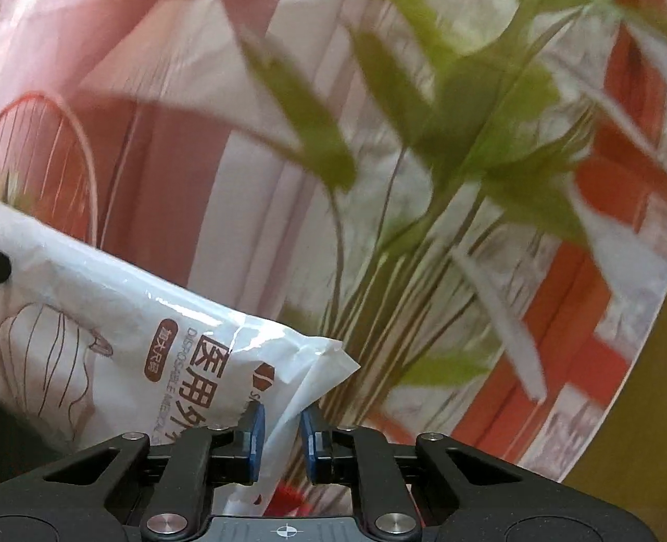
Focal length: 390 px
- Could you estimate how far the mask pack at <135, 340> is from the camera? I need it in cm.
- 13.9 centimetres
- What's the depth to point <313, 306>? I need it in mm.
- 336 millimetres
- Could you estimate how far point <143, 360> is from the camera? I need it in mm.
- 139 millimetres
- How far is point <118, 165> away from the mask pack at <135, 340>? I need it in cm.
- 27.8 centimetres
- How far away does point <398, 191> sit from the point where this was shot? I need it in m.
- 0.300 metres
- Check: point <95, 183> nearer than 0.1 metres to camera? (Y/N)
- N
